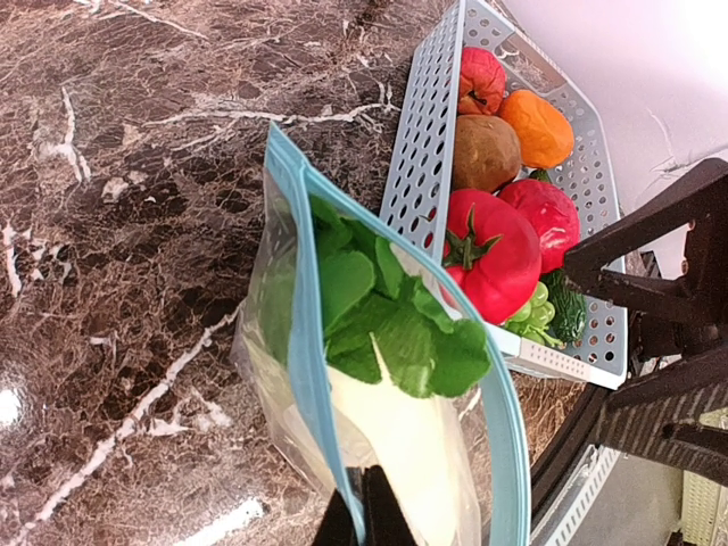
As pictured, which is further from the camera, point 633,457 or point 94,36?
point 633,457

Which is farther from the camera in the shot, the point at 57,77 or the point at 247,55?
the point at 247,55

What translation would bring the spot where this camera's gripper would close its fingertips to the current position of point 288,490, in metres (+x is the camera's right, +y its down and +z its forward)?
(-0.039, 0.067, 0.101)

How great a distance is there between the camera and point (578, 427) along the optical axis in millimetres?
331

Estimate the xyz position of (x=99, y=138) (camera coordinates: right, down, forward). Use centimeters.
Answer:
(-14.7, -7.8, 18.3)

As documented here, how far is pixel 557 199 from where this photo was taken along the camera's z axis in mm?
255

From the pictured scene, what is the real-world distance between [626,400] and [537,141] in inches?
12.21

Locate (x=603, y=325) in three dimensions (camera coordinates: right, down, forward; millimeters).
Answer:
(202, 42, 270)

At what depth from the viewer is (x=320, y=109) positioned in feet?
0.86

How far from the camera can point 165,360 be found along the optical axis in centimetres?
18.0

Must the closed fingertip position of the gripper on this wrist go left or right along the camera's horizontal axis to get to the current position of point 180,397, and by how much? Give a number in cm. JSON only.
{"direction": "left", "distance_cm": 9.1}

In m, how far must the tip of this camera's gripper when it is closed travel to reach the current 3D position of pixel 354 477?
0.01

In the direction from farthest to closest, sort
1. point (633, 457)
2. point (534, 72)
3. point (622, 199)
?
point (622, 199), point (633, 457), point (534, 72)

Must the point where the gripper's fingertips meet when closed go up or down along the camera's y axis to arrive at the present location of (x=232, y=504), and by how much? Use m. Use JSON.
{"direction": "down", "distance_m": 0.069}

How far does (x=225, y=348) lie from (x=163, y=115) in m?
0.14

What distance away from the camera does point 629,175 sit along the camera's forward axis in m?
0.54

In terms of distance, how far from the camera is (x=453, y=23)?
261mm

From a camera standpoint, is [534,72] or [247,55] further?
[534,72]

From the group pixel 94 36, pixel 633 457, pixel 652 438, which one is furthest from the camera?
pixel 633 457

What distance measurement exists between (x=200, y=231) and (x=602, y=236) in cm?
19.2

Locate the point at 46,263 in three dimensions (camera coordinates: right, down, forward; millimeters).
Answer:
(-159, -6, 158)

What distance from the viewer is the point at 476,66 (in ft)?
0.92

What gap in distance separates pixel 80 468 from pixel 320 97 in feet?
0.92

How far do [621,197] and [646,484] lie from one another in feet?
1.55

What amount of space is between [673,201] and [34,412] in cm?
28.4

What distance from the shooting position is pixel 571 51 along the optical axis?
1.632 ft

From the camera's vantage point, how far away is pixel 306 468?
0.654ft
